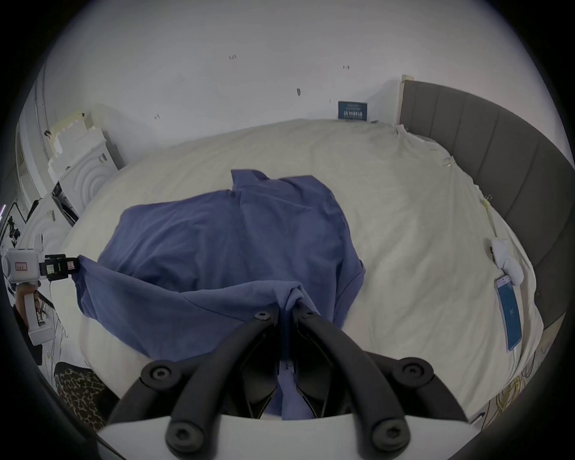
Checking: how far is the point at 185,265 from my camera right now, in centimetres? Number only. 24
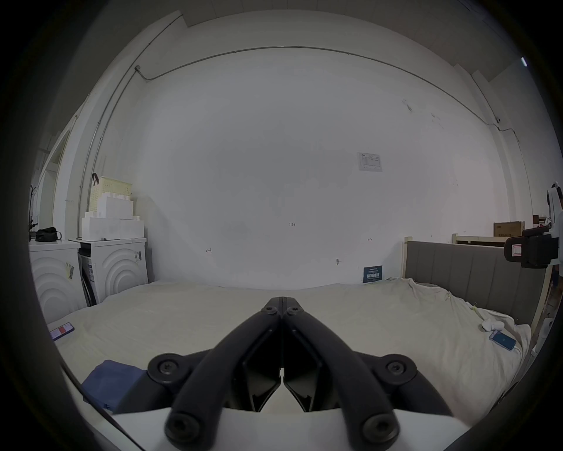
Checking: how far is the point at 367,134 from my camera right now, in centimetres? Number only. 121
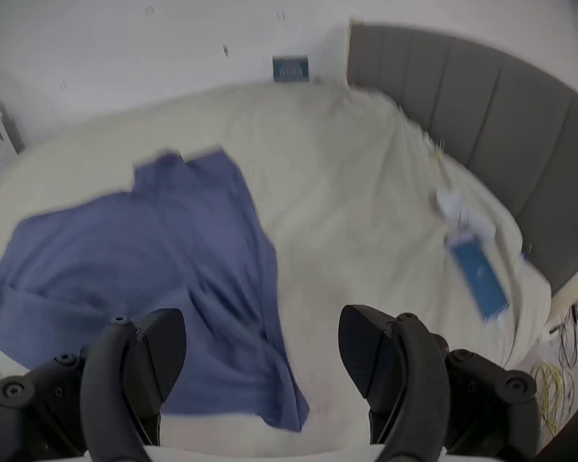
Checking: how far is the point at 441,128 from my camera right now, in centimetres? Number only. 44
